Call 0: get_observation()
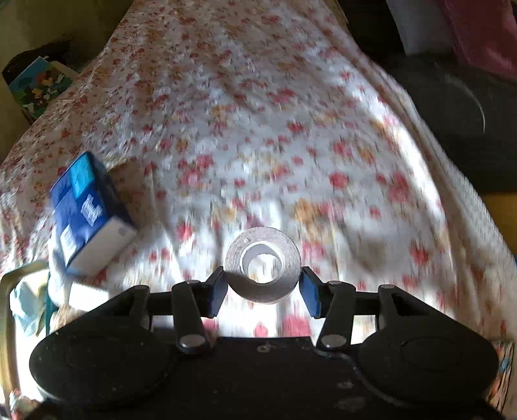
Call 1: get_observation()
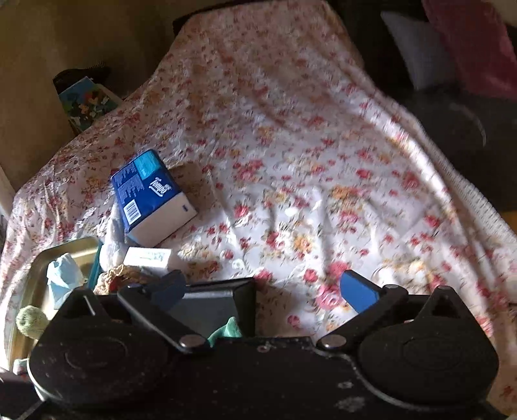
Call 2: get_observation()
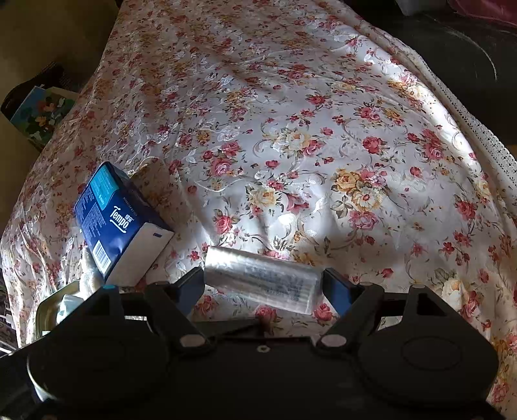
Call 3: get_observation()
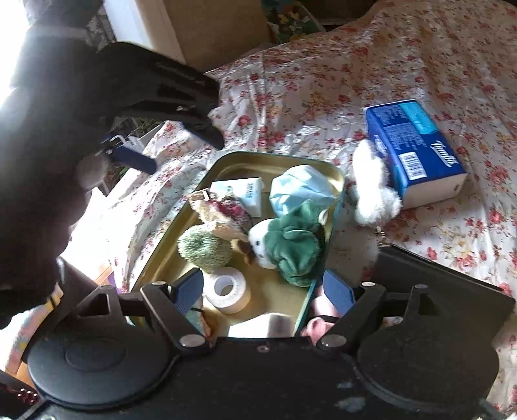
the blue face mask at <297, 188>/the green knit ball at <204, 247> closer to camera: green knit ball
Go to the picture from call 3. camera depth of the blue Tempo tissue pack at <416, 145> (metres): 0.252
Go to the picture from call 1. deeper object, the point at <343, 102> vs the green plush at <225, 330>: point at <343, 102>
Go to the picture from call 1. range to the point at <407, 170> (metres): 0.334
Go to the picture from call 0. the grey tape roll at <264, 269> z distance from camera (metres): 0.223
